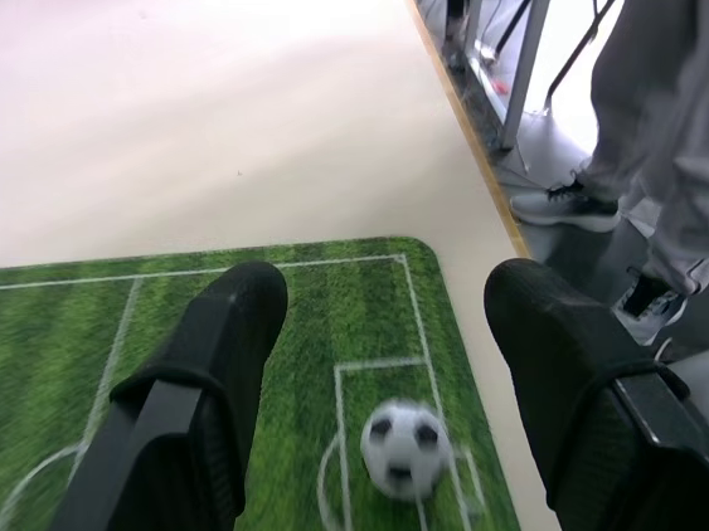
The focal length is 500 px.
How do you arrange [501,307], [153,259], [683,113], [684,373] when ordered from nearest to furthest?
[501,307]
[153,259]
[684,373]
[683,113]

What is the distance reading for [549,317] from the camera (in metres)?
0.080

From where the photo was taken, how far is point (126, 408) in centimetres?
6.7

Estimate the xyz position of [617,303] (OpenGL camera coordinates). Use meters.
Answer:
(0.526, -0.077, -0.992)

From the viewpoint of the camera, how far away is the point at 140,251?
218mm

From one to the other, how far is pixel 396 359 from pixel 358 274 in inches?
1.65

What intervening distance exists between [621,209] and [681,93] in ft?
1.195

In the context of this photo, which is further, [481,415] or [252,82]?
[252,82]

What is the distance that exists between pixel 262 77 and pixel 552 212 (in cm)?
96.3

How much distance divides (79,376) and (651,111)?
0.989m

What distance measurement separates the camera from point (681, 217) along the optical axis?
862 mm

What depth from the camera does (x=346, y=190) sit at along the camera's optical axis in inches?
9.32

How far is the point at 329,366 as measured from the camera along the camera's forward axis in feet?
0.542

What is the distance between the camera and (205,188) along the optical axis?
0.248 m

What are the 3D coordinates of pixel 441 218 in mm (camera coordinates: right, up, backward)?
(38, 21, -217)

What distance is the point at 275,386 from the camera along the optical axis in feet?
0.529

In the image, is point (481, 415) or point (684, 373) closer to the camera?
point (481, 415)

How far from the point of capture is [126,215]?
0.237 m

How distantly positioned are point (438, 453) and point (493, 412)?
31 millimetres

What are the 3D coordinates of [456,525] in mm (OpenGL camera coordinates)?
(26, -67, -127)

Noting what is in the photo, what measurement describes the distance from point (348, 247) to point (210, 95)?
183mm

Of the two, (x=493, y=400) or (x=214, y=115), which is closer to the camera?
(x=493, y=400)

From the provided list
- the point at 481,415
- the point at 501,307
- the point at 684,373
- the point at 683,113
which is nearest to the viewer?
the point at 501,307
